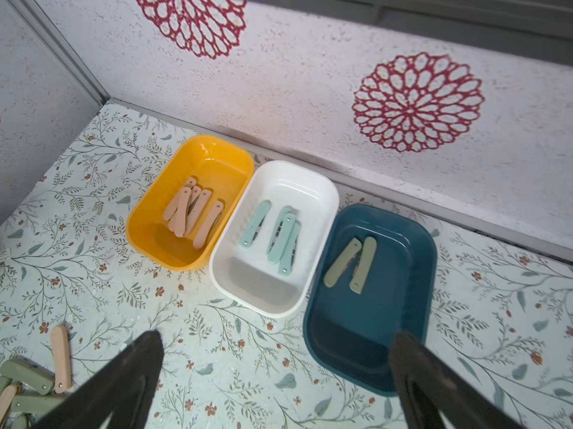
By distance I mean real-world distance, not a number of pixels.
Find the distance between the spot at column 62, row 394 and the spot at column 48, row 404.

19 millimetres

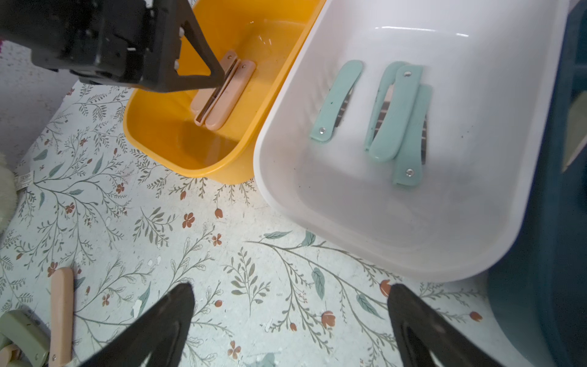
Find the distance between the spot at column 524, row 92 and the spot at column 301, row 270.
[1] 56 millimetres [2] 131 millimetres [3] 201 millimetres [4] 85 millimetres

[3] 201 millimetres

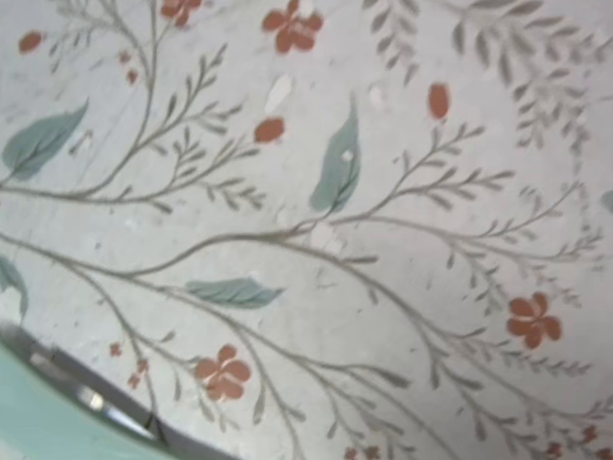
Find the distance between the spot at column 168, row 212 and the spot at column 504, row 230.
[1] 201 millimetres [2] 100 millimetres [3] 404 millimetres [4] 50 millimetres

[2] 100 millimetres

